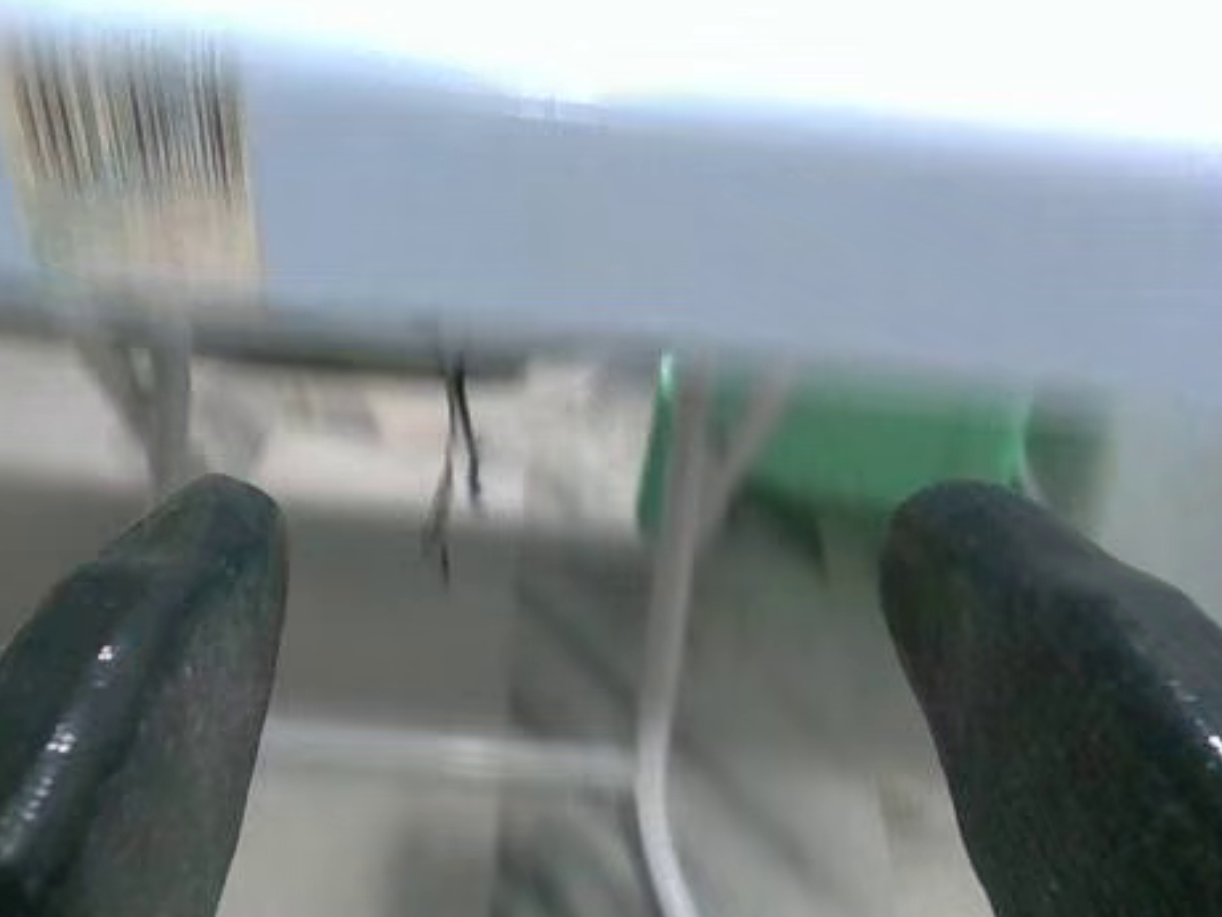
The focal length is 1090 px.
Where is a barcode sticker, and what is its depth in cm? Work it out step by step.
Position in the image: (126, 128)
Endpoints: (15, 172), (246, 160)
Size in the image = √((246 - 15)² + (172 - 160)²) = 231 px
Real size ≈ 3.1 cm
Distance = focal length · real size / size in the image = 1090 · 3.1 / 231 = 14.6 cm
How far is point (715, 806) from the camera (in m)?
0.927
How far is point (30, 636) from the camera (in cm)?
6.8
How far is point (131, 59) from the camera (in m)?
0.134
